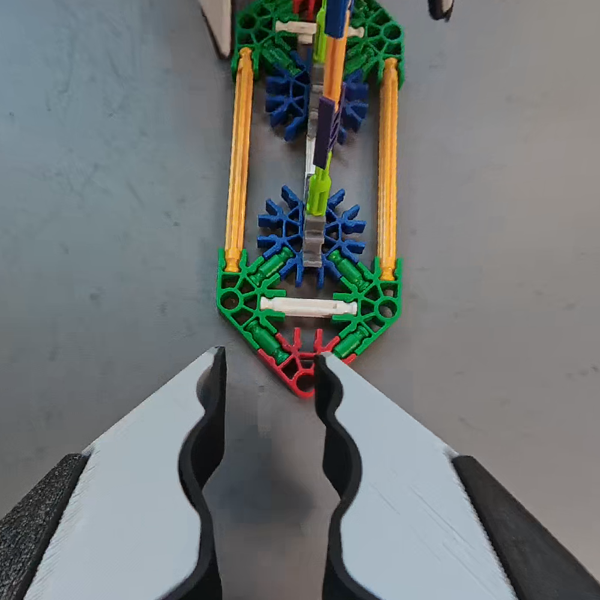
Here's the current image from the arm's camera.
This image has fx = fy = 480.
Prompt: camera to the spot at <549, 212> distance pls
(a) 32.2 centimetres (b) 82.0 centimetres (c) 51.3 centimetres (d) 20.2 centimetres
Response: (d) 20.2 centimetres

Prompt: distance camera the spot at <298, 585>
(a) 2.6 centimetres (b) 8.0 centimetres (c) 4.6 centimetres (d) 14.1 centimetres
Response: (d) 14.1 centimetres

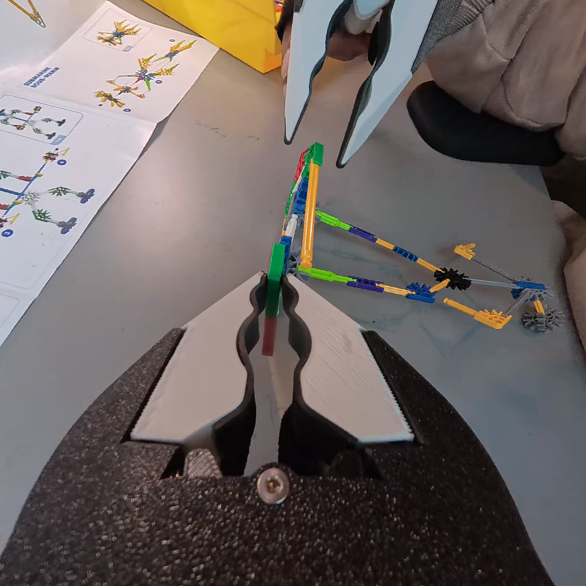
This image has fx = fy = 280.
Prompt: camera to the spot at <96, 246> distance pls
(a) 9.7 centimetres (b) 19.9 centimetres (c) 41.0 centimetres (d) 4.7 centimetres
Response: (b) 19.9 centimetres

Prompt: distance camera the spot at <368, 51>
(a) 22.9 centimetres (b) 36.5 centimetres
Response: (a) 22.9 centimetres

